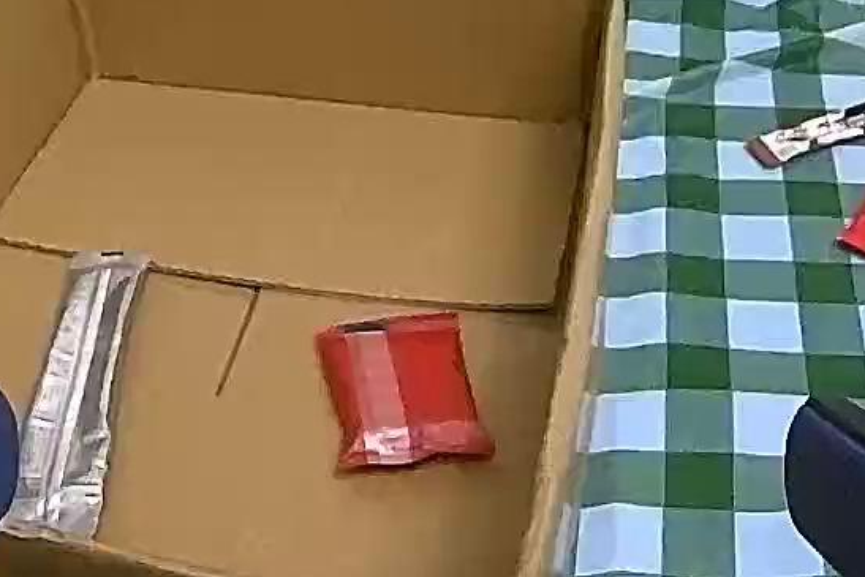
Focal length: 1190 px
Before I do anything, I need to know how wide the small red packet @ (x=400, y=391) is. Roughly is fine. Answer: 2 in
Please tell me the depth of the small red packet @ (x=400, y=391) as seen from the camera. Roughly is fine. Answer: 17 in
